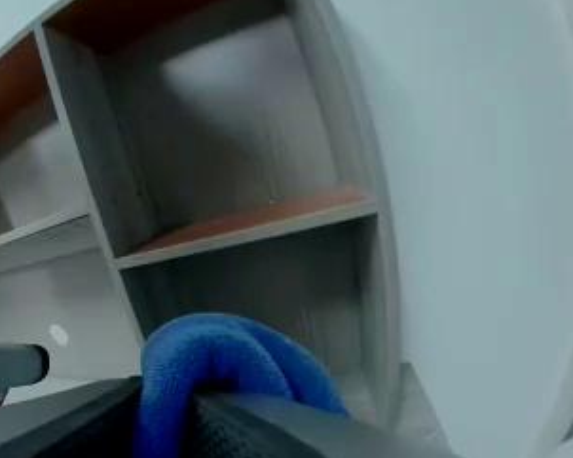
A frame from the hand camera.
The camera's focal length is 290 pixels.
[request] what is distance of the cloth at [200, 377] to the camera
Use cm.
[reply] 8.9 centimetres.
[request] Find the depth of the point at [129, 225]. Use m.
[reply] 0.290 metres.
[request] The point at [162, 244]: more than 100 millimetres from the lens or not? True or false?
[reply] True.
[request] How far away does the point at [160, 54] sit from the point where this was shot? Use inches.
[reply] 12.6 inches.
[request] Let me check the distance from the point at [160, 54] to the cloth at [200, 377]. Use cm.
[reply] 38.8 centimetres.
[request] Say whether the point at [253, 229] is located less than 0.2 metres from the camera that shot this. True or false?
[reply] False.
